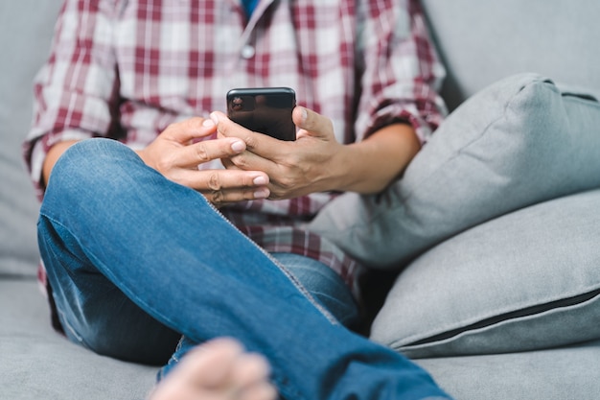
**Question:** Camera-to-black smartphone range? Answer in metres.
**Answer:** 1.020 m

